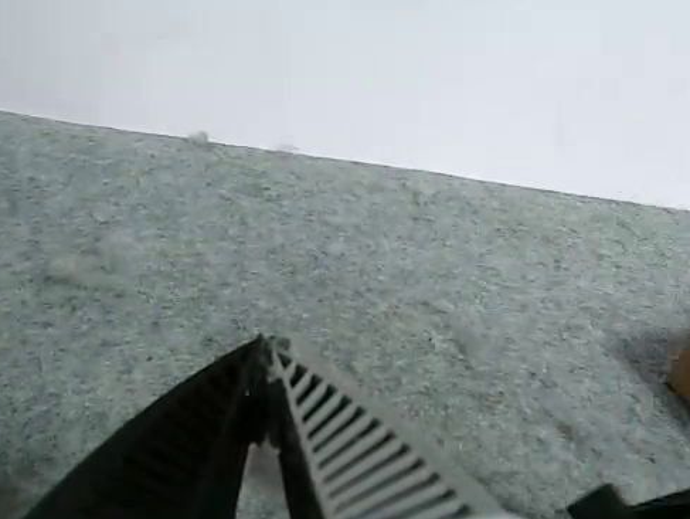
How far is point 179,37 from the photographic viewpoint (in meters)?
0.41

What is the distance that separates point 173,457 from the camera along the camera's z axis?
0.304 ft

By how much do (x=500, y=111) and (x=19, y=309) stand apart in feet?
1.13

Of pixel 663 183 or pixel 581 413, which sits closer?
pixel 581 413

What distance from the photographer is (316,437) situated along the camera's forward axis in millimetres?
101

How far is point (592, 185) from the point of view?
1.682 ft

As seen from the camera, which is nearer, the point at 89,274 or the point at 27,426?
the point at 27,426

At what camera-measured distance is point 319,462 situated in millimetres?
94

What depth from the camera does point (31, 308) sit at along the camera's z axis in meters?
0.28

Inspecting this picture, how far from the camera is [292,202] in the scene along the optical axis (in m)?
0.41

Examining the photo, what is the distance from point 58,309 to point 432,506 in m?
0.25

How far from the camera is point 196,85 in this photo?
0.43m

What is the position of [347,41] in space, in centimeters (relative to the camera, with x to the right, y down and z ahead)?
(0.2, -14.4, 42.5)

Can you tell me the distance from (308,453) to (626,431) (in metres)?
0.25

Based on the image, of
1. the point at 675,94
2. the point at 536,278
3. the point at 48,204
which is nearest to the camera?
the point at 48,204

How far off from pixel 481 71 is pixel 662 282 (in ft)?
0.60

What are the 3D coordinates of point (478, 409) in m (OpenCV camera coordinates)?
(0.060, 0.068, 0.295)

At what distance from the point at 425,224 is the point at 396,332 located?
11.7 cm

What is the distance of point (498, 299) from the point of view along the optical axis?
370 mm

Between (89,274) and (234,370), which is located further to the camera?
(89,274)

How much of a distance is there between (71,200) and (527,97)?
315 mm

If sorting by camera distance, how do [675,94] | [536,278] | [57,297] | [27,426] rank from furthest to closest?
1. [675,94]
2. [536,278]
3. [57,297]
4. [27,426]

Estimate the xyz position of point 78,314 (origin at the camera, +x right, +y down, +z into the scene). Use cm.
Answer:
(-12.2, 2.5, 28.7)
